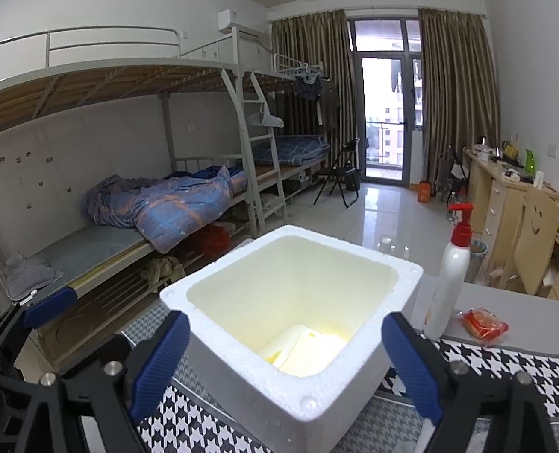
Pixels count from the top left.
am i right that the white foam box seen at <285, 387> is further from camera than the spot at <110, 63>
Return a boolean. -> False
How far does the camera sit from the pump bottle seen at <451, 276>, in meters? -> Measured from the camera, the pump bottle seen at <451, 276> is 0.269 meters away.
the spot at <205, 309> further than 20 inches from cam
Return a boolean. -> False
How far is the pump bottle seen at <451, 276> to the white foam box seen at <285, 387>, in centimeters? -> Going straight from the pump bottle seen at <451, 276> to the white foam box seen at <285, 387> covers 25.7 centimeters.
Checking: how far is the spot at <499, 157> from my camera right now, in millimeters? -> From the viewpoint of this photo, the spot at <499, 157> is 1905 millimeters away.
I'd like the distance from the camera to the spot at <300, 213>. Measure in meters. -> The spot at <300, 213> appears at a camera distance of 2.827 meters.
